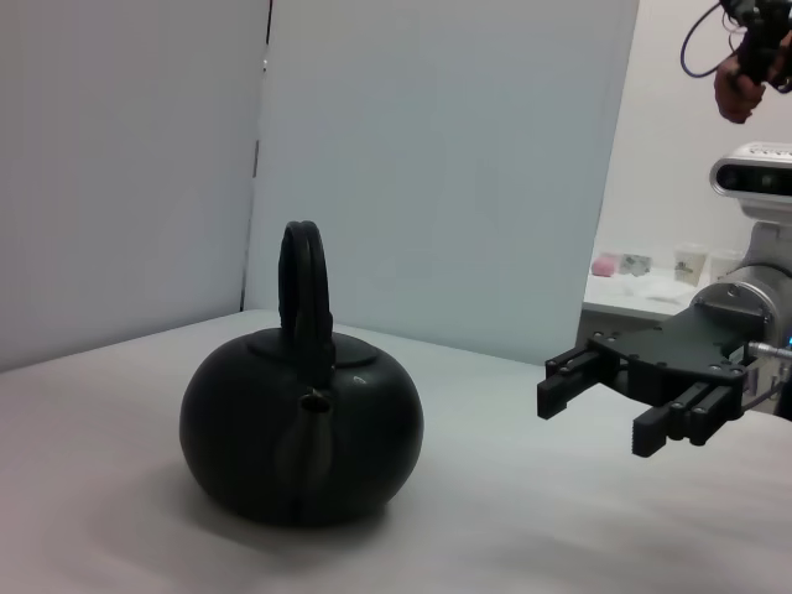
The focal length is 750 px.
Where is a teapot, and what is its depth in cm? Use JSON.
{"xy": [301, 430], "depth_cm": 35.0}
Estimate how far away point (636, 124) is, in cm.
176.3
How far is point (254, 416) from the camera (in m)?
0.36
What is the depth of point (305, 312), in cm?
36.3
